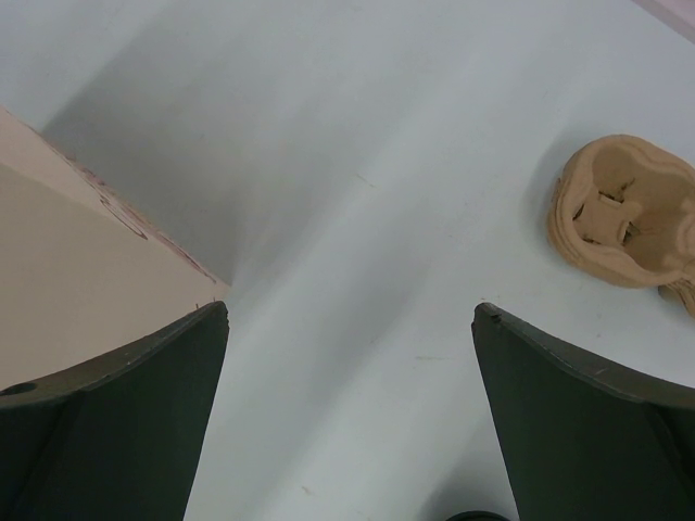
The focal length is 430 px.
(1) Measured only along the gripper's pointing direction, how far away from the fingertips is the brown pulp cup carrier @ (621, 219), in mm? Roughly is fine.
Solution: 166 millimetres
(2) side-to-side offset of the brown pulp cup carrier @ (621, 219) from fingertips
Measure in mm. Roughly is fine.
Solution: right: 224 millimetres
